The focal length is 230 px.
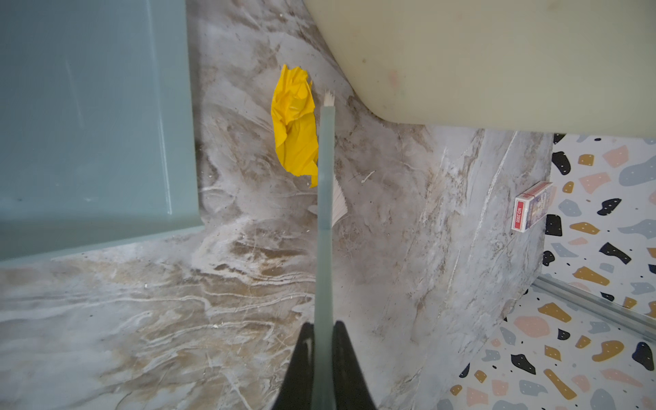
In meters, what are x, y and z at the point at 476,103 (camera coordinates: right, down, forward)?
(0.077, -0.047, 0.114)

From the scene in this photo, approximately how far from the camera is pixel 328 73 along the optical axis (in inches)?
7.15

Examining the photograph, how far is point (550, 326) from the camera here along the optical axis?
1.743 ft

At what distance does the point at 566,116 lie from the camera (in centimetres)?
9.3

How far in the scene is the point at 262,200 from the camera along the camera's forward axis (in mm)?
181

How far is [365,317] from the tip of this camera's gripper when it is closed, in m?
0.206

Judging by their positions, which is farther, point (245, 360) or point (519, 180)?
point (519, 180)

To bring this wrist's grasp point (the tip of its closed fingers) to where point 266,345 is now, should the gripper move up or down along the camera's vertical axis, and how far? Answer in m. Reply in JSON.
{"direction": "down", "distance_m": 0.075}

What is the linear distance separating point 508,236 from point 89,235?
559 millimetres

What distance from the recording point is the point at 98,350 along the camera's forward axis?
0.497 ft

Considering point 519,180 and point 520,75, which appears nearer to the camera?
point 520,75

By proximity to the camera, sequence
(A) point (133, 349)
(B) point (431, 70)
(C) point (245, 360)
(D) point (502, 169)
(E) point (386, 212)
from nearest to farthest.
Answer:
(B) point (431, 70) → (A) point (133, 349) → (C) point (245, 360) → (E) point (386, 212) → (D) point (502, 169)

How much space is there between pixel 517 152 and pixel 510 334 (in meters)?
0.439

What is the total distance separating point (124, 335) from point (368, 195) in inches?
8.53

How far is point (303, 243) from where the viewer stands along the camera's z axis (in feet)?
0.685

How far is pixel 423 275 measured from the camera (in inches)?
12.43

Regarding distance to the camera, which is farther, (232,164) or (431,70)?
(232,164)

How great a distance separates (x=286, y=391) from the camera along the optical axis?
59mm

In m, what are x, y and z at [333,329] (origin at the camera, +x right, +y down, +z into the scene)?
(0.004, 0.043, 0.085)

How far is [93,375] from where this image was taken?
6.05 inches

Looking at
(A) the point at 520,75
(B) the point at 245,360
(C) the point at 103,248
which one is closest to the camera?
(A) the point at 520,75

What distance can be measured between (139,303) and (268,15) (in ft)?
0.660

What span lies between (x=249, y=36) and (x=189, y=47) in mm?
38

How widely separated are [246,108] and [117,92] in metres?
0.068

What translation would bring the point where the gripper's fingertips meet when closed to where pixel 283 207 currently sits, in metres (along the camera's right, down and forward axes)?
(-0.031, -0.047, 0.097)

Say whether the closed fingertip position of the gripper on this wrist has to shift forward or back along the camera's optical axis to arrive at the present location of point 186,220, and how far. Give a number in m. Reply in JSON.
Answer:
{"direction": "forward", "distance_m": 0.064}

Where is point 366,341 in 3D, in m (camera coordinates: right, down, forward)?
(0.055, 0.163, 0.289)
